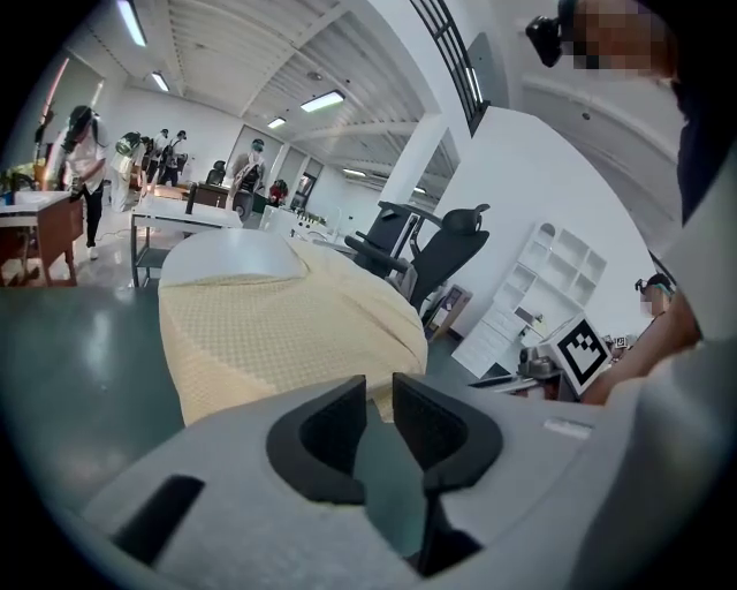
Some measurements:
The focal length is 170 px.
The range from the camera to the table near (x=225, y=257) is 23cm.
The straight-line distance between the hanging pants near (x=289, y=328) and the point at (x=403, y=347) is 16cm.
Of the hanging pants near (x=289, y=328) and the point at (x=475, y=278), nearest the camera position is the hanging pants near (x=289, y=328).
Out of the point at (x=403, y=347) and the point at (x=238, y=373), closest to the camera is the point at (x=238, y=373).
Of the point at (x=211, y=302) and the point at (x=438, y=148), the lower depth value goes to the point at (x=211, y=302).
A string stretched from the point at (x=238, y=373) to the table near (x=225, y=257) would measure 22cm.
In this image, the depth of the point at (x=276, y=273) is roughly 26cm.
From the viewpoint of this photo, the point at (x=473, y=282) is 206cm away.
